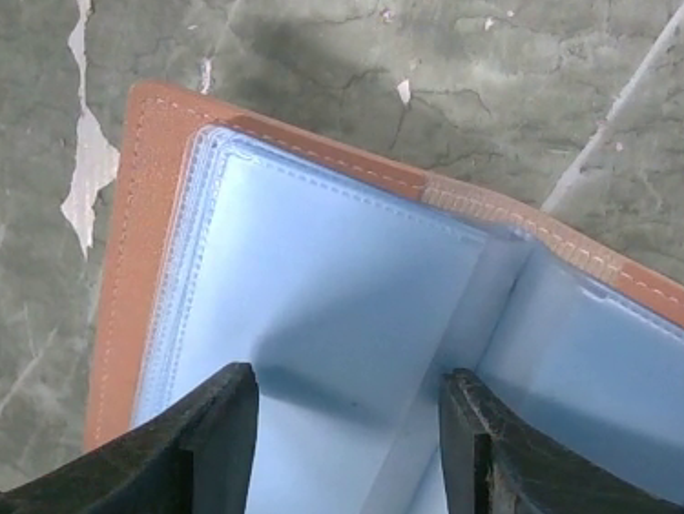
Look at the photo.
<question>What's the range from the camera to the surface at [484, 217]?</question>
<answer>14.0 cm</answer>
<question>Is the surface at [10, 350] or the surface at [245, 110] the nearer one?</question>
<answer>The surface at [245, 110]</answer>
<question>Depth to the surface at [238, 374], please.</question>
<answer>14.2 cm</answer>
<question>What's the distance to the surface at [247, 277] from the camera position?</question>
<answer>14.9 cm</answer>
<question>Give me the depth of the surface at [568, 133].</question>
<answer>13.5 cm</answer>
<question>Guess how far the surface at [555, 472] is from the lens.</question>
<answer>8.4 cm</answer>
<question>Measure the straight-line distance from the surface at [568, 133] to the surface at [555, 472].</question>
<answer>7.3 cm</answer>
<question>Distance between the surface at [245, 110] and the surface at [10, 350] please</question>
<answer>12.5 cm</answer>
